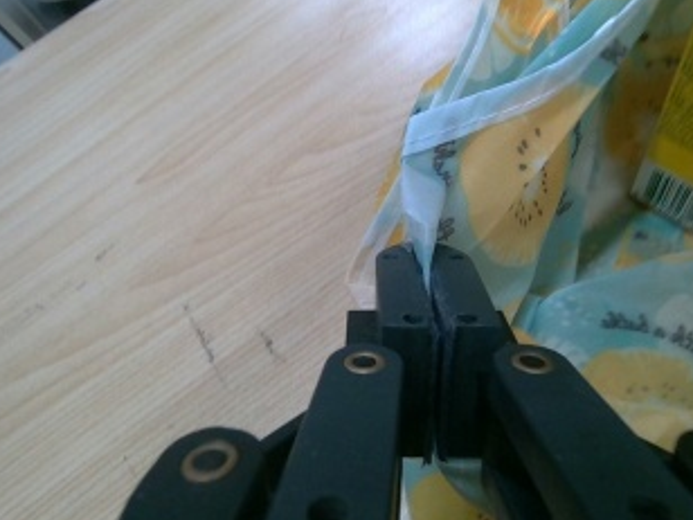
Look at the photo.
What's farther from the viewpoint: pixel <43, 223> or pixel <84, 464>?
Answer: pixel <43, 223>
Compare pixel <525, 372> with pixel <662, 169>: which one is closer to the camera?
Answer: pixel <525, 372>
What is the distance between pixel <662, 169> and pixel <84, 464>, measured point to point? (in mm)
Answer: 218
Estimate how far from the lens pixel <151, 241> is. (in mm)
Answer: 219
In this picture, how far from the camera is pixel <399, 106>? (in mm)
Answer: 217
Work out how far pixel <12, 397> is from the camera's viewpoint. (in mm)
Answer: 201
